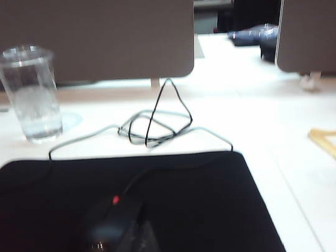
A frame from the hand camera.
* **sideways offset of the taller cup near <30, 97> from fingertips:** left 0.218 m
* **range to the taller cup near <30, 97>:** 0.453 m
